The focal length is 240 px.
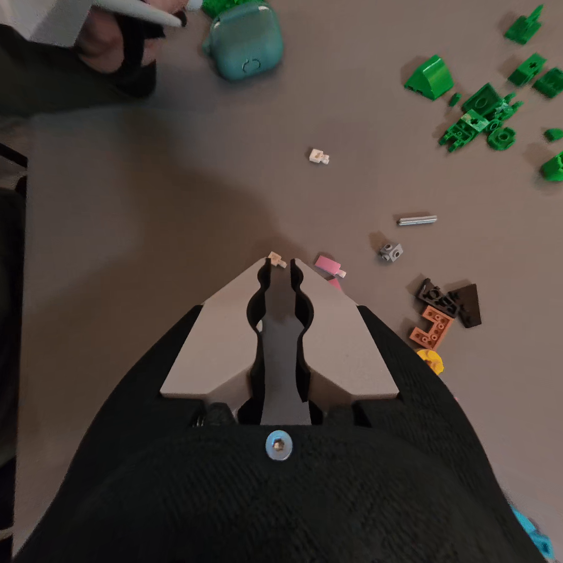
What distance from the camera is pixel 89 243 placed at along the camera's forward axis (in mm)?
200

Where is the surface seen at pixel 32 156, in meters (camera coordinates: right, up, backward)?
(-0.237, 0.119, -0.225)

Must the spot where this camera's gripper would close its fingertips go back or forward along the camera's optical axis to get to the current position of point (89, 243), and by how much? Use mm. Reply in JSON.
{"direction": "forward", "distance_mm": 47}

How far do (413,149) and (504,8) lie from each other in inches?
5.11

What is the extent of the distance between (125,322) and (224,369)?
0.154 meters

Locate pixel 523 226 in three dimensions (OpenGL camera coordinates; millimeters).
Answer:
(156, 35, -152)

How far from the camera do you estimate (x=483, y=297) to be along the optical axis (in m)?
0.149

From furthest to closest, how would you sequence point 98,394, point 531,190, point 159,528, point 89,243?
1. point 89,243
2. point 98,394
3. point 531,190
4. point 159,528

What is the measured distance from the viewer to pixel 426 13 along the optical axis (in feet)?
0.611

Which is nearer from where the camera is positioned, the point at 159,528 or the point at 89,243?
the point at 159,528

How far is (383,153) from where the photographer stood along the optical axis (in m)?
0.174

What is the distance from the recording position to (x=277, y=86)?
0.645 feet

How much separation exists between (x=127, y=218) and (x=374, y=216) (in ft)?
0.651

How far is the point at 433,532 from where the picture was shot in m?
0.039

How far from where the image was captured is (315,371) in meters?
0.070

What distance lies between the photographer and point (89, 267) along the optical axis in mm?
196

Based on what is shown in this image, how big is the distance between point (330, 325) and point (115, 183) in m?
0.226

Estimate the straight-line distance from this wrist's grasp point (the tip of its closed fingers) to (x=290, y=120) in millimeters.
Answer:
122

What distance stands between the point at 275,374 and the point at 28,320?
0.693 ft

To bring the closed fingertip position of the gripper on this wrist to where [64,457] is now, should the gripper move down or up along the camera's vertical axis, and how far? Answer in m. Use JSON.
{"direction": "down", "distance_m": 0.143}

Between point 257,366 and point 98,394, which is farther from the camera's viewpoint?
point 98,394

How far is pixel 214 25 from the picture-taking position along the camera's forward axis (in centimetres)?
18.5

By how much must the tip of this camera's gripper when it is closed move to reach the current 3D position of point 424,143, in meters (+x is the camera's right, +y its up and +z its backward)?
(0.103, 0.086, -0.017)

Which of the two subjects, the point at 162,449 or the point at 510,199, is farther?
the point at 510,199

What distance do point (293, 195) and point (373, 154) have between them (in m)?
0.066

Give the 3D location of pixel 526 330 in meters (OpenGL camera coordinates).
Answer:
(0.148, -0.030, -0.142)

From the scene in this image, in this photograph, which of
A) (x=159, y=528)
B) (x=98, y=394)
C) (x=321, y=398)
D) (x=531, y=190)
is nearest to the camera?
(x=159, y=528)
